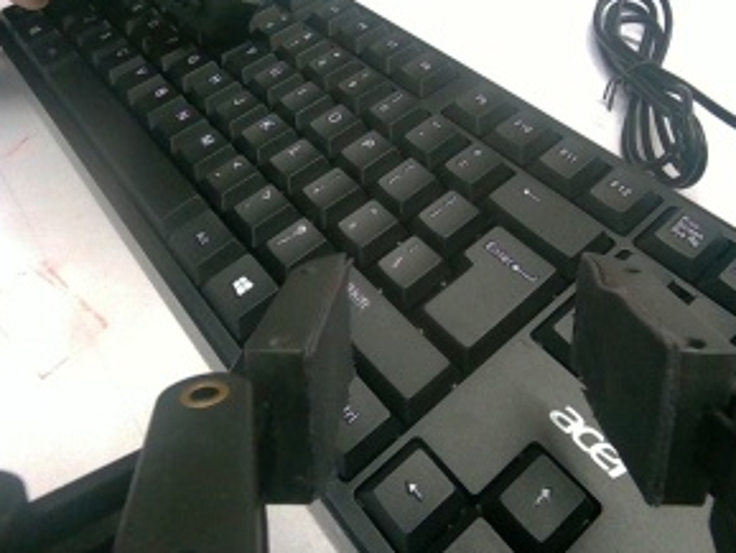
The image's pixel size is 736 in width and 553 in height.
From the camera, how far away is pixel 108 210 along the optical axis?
20.9 cm

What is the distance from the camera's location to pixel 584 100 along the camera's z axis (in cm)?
20.9

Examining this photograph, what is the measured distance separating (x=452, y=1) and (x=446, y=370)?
0.201 meters

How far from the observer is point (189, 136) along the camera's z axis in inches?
7.74

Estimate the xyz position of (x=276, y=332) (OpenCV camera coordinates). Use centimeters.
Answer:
(-1.2, 0.8, 7.8)

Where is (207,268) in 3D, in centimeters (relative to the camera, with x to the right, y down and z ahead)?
(-4.5, -0.2, 16.2)

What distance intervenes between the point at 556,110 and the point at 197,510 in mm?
198

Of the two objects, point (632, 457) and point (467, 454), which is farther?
point (467, 454)

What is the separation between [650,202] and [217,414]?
0.133 meters

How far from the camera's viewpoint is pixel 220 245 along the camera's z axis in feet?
0.539

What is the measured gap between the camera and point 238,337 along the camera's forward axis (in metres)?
0.149

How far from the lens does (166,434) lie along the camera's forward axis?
6.4cm

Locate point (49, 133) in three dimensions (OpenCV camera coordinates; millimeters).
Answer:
(-132, -60, 240)

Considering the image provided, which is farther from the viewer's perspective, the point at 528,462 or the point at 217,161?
the point at 217,161

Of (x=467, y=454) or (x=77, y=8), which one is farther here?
(x=77, y=8)

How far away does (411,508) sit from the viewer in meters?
0.116

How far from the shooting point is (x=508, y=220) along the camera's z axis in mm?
154

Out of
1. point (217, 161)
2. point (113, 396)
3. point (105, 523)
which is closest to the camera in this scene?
point (105, 523)

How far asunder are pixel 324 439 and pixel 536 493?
57 millimetres

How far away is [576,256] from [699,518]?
6.6 centimetres

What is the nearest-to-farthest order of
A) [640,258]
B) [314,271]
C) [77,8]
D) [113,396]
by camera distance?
[314,271] < [640,258] < [113,396] < [77,8]

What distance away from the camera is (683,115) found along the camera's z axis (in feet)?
0.543

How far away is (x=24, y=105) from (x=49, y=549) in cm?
24.9
